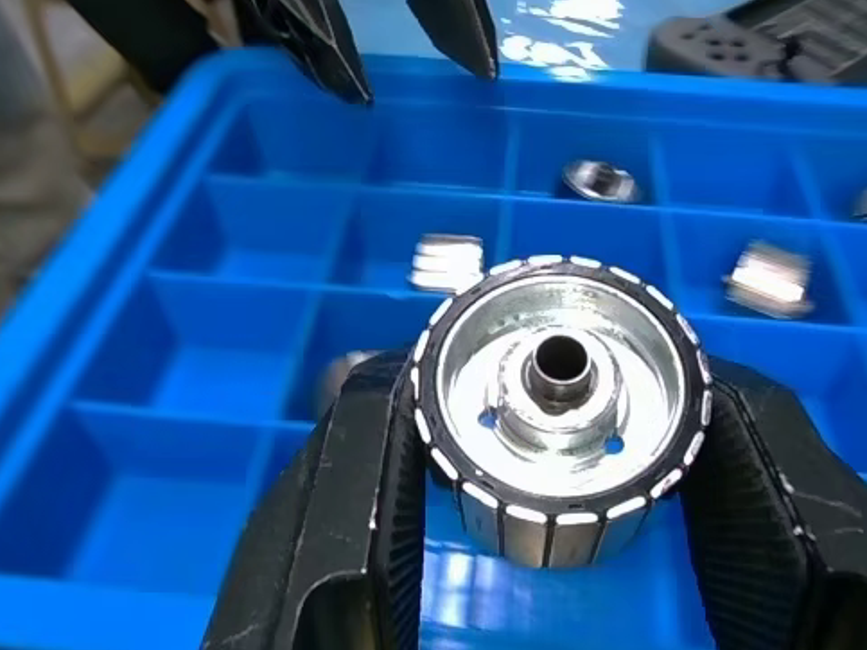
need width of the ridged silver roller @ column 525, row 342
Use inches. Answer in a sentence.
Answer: The true width of the ridged silver roller @ column 525, row 342 is 1.3 inches.
